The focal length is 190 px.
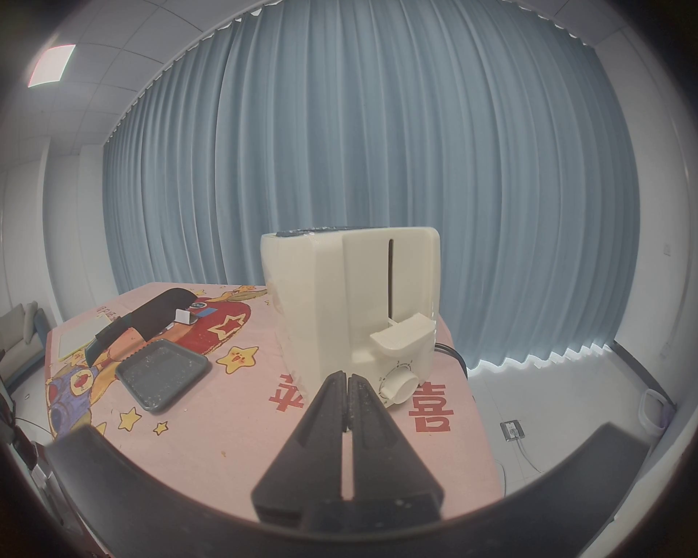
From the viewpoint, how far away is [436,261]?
0.468 feet

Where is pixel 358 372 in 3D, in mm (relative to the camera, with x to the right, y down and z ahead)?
(7, 65, 123)

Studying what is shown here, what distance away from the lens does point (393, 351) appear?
10.9cm

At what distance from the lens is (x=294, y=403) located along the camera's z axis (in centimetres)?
16.7

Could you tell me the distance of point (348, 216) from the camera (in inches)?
35.50

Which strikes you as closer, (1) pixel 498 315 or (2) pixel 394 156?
(2) pixel 394 156

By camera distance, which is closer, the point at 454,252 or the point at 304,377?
the point at 304,377

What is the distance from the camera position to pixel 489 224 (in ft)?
2.601

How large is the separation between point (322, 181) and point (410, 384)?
37.62 inches

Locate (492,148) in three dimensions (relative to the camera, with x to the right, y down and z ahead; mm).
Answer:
(707, -648, 674)

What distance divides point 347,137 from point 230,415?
3.446 ft

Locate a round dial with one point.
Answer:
(397, 386)

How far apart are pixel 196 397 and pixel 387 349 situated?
0.731ft

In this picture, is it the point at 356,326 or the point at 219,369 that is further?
the point at 219,369

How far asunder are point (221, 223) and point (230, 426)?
1211 millimetres

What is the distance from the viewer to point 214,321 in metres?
0.327

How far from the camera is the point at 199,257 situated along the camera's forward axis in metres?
1.149

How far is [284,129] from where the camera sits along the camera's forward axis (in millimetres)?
827
